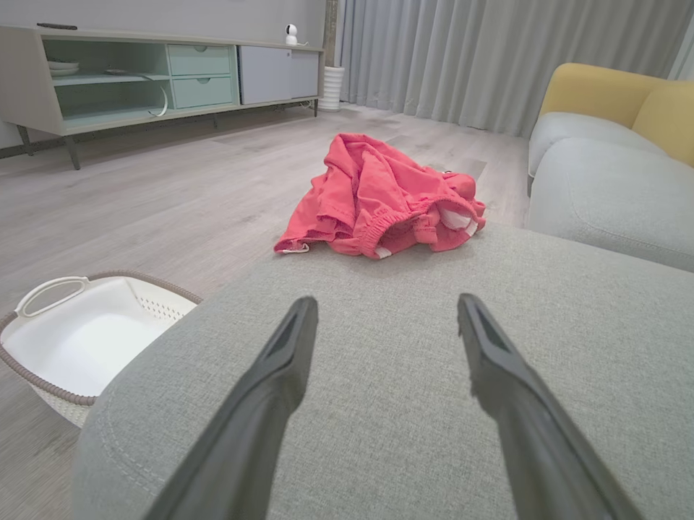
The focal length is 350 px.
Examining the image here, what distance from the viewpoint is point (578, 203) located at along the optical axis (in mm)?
713

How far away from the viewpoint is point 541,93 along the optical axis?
10.467 feet

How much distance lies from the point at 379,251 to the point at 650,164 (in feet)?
3.826

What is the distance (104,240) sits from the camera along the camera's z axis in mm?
1118

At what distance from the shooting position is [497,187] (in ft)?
6.151

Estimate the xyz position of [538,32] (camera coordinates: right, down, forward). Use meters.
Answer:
(1.705, -2.047, 3.018)

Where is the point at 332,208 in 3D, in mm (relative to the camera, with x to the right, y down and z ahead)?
(-15, -55, 386)

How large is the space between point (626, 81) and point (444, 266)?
2.844 metres

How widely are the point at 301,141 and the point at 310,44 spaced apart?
1495 millimetres

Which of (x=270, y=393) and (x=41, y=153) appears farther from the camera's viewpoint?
(x=41, y=153)

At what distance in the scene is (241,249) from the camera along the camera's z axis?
112.6 cm

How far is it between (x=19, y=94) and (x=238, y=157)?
85.8 cm

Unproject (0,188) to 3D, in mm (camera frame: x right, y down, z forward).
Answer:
(-1277, -265, 1390)

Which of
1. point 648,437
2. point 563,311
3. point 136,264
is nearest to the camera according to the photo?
point 648,437

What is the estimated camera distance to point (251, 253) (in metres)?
1.100

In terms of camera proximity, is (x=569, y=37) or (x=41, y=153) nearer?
(x=41, y=153)

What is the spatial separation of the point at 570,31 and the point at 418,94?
4.791 ft

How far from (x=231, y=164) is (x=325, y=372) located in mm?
1746

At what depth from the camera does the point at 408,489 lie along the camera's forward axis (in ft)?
0.610

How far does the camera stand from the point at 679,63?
8.168 ft

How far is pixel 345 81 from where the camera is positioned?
157.19 inches

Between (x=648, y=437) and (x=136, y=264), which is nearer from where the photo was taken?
(x=648, y=437)

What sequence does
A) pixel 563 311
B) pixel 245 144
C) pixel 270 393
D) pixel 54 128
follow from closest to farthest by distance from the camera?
1. pixel 270 393
2. pixel 563 311
3. pixel 54 128
4. pixel 245 144
